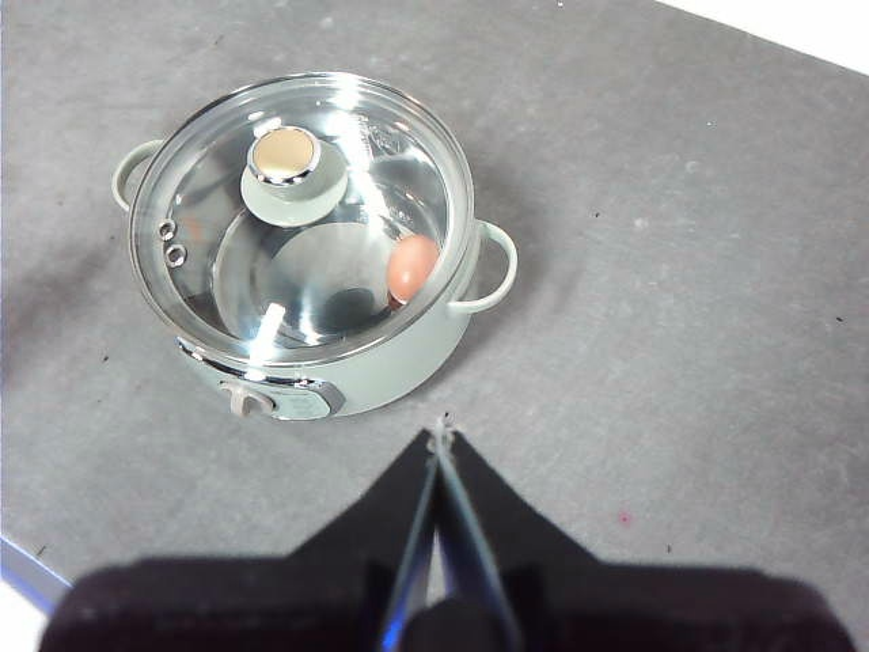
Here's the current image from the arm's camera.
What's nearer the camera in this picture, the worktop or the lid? the lid
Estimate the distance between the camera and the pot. 550 mm
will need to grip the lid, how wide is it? 234 mm
